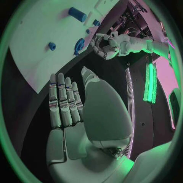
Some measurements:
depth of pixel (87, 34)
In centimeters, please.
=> around 19.9 centimeters
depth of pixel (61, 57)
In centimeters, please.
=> around 16.6 centimeters
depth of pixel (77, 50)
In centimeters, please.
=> around 21.5 centimeters
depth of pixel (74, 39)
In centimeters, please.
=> around 15.3 centimeters
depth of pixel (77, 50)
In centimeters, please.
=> around 21.6 centimeters
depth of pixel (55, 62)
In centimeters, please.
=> around 14.6 centimeters
